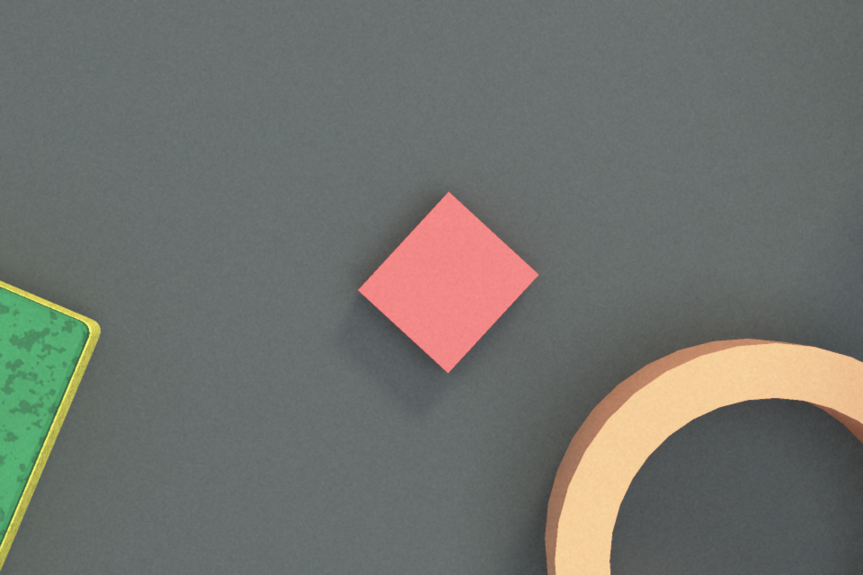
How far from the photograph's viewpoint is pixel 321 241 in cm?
58.7

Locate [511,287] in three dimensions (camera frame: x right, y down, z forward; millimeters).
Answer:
(19, 0, 571)

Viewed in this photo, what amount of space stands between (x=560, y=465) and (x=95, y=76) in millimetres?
152

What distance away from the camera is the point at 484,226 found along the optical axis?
0.571 m

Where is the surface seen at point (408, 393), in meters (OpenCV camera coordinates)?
(-0.006, 0.027, 0.587)

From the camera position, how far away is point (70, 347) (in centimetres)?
56.2

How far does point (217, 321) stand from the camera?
587mm

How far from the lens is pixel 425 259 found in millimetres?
571

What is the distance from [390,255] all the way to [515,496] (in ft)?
0.228

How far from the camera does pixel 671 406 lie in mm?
539

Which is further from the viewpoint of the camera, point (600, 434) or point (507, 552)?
point (507, 552)

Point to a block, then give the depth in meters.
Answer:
(448, 282), 0.571 meters

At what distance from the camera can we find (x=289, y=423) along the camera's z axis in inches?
23.11

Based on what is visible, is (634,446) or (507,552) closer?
(634,446)

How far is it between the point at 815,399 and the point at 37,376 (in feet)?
0.606

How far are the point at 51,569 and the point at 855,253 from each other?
21.7 cm

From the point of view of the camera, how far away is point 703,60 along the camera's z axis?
0.587 metres
